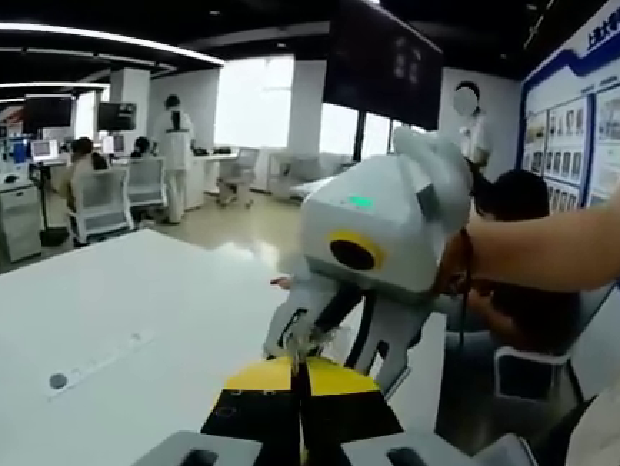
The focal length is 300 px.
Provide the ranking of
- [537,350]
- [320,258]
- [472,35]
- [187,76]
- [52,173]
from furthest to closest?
1. [187,76]
2. [52,173]
3. [472,35]
4. [537,350]
5. [320,258]

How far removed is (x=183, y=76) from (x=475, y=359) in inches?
273.57

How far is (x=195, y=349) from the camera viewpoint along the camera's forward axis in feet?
1.82

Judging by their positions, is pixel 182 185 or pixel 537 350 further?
pixel 182 185

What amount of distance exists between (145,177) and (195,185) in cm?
136.9

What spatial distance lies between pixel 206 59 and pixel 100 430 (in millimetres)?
5972

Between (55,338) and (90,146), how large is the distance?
2.22 metres

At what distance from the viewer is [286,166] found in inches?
197.73

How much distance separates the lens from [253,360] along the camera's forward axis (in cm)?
55.4

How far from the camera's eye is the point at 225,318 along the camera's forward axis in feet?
2.23

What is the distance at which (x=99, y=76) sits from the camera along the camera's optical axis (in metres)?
5.11

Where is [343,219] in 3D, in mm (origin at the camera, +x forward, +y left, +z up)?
(129, -14, 6)

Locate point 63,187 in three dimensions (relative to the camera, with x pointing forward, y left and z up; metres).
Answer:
(1.916, 2.082, 0.352)

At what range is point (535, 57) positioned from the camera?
2.62m

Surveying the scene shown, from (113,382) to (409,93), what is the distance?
3.687 feet

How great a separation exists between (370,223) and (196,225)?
12.617 feet

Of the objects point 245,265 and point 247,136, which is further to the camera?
point 247,136

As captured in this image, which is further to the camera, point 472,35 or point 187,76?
point 187,76

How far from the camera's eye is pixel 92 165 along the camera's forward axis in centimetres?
194.8

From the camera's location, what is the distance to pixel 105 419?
332mm

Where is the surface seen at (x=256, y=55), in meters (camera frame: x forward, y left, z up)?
(4.981, 1.000, 3.369)

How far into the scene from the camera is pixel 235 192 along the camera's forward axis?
189.83 inches

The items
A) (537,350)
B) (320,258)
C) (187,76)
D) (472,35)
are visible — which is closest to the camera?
(320,258)
